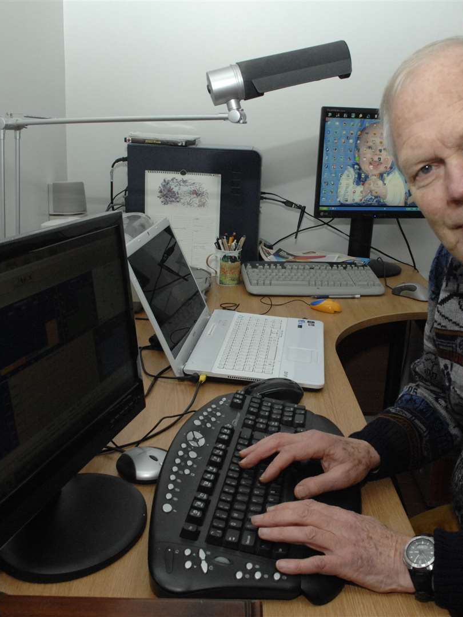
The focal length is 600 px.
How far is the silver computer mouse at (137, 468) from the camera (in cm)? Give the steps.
Edge pixels: (115, 465), (162, 465)
Real size ≈ 6.9 cm
Apparent size = 162 − 115 = 47 px
Depth = focal length × real size ÷ apparent size = 600 × 6.9 ÷ 47 = 88.1 cm
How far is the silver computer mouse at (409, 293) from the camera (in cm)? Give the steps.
Edge pixels: (391, 288), (428, 297)
Real size ≈ 11.7 cm
Apparent size = √((428 − 391)² + (297 − 288)²) = 38 px
Depth = focal length × real size ÷ apparent size = 600 × 11.7 ÷ 38 = 184.7 cm
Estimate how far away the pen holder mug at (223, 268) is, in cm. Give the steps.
Edge pixels: (223, 250), (223, 286)
Real size ≈ 11.0 cm
Apparent size = 286 − 250 = 36 px
Depth = focal length × real size ÷ apparent size = 600 × 11.0 ÷ 36 = 183.3 cm
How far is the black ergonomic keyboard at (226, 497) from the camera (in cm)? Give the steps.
Edge pixels: (242, 390), (242, 598)
Real size ≈ 25.5 cm
Apparent size = 598 − 390 = 208 px
Depth = focal length × real size ÷ apparent size = 600 × 25.5 ÷ 208 = 73.6 cm
